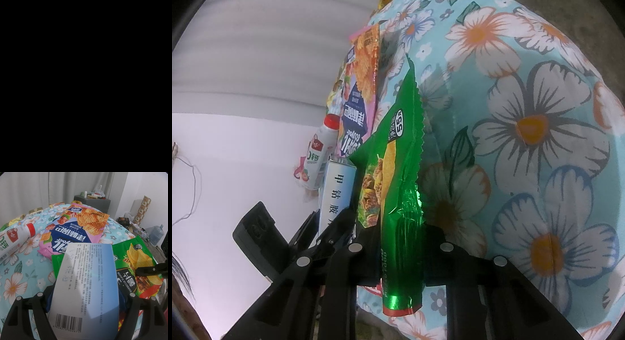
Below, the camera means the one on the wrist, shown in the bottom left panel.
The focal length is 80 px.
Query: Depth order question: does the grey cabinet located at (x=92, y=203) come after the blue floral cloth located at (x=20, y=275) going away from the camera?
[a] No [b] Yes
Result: b
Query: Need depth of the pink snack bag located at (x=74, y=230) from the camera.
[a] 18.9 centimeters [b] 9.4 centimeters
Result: a
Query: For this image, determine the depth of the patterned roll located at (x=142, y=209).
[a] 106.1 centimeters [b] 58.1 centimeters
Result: a
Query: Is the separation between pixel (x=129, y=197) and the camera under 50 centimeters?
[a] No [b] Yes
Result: a
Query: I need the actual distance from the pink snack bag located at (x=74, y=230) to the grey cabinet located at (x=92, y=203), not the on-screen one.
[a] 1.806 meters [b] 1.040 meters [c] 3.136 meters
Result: b
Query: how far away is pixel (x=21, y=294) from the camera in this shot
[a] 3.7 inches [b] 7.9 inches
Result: a
